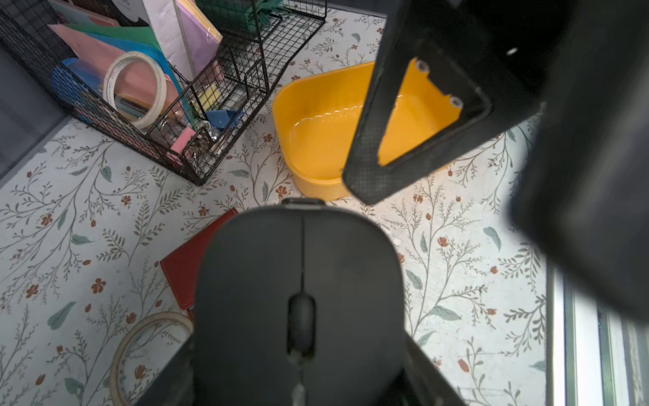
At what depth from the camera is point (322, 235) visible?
0.235 feet

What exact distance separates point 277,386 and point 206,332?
2.2 centimetres

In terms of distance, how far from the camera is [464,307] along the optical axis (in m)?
0.322

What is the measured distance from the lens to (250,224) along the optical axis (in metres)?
0.070

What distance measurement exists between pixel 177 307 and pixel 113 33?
33.4cm

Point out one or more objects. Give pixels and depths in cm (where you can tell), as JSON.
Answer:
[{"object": "matte black plastic mouse", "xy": [301, 302], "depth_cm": 7.1}, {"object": "black wire rack", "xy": [223, 76]}, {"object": "cream tape ring", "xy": [136, 85]}]

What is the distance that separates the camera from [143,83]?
34.3 cm

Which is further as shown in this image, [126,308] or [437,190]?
[437,190]

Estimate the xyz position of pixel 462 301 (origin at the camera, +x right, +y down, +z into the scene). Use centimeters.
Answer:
(14.3, 9.6, 32.5)

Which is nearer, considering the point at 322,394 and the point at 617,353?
the point at 322,394

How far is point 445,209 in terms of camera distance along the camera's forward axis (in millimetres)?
371

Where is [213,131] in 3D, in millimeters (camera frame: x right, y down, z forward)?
(-163, -98, 391)

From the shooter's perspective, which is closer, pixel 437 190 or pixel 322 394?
pixel 322 394

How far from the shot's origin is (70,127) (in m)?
0.410

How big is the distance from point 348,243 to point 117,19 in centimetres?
42.2

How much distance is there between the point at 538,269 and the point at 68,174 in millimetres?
621

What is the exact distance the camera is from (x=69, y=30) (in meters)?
0.336

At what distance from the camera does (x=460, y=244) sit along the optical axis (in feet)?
1.155
